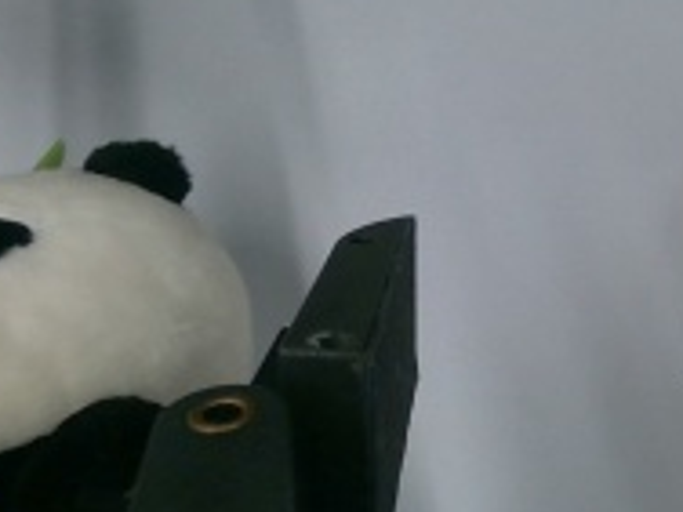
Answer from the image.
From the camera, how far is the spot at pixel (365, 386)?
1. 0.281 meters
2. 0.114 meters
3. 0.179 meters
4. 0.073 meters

4

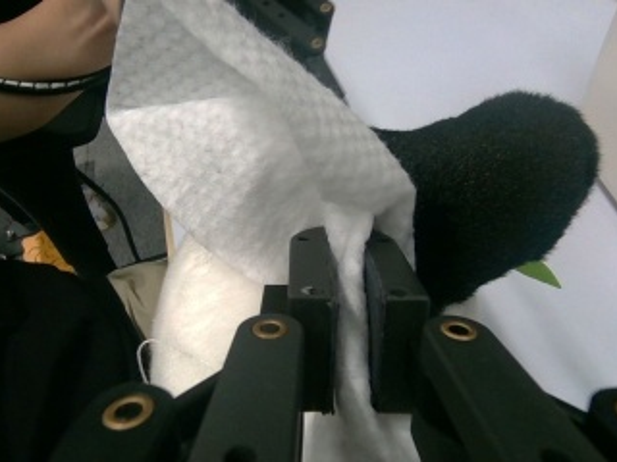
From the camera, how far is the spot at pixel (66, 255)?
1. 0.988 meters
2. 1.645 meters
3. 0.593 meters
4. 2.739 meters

3

